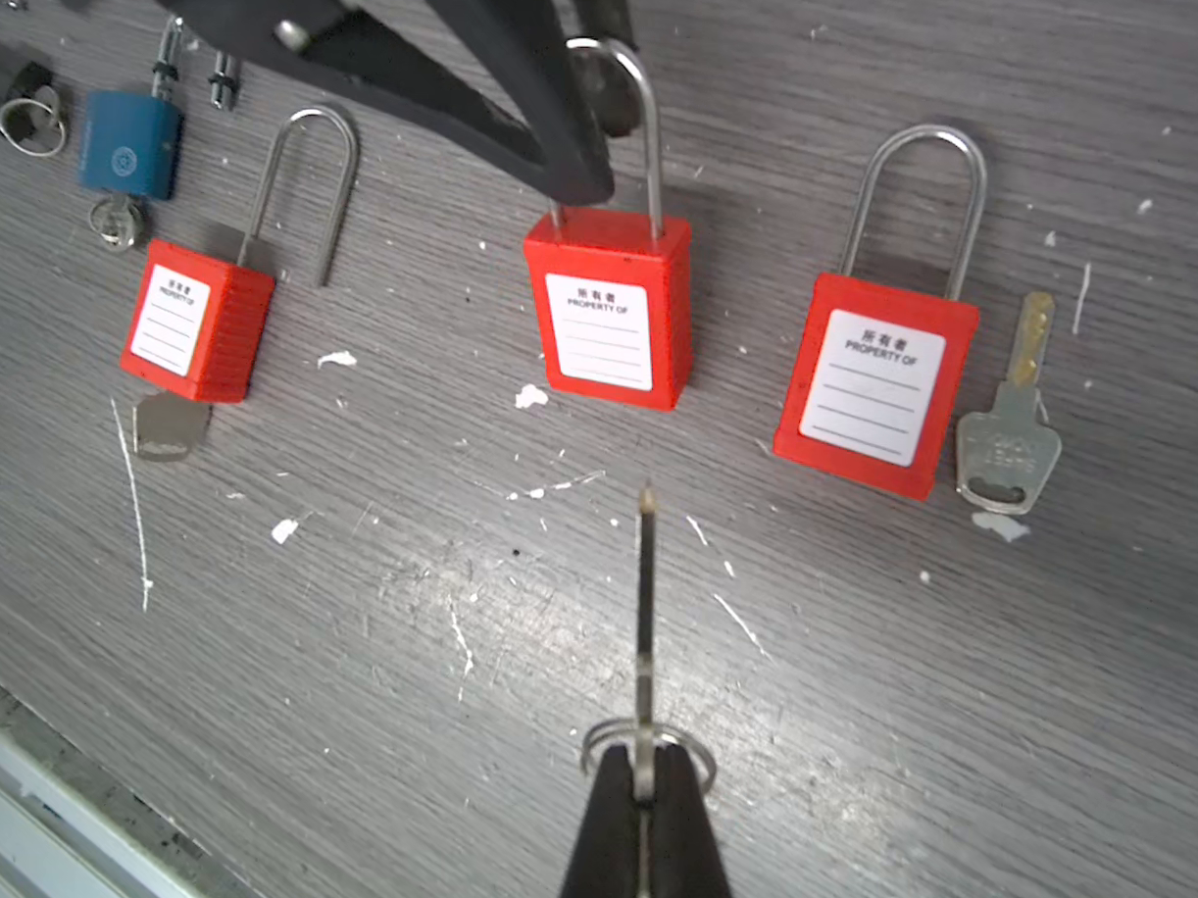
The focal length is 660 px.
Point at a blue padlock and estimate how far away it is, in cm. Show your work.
Location: (127, 160)
Opposite edges: (88, 96), (180, 109)
Size in the image = √((180 - 88)² + (109 - 96)²) = 93 px
Actual size ≈ 3.5 cm
Distance from the camera = focal length · actual size / size in the image = 660 · 3.5 / 93 = 24.8 cm
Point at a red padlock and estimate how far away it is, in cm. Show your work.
Location: (885, 339)
Opposite edges: (816, 280), (978, 325)
Size in the image = √((978 - 816)² + (325 - 280)²) = 168 px
Actual size ≈ 3.9 cm
Distance from the camera = focal length · actual size / size in the image = 660 · 3.9 / 168 = 15.3 cm
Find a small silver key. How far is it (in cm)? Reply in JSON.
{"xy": [1010, 446], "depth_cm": 16.7}
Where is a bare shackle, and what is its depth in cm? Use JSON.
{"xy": [349, 168], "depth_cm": 23.0}
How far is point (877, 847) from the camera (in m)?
0.17
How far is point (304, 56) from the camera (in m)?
0.12
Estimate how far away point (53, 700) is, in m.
0.27
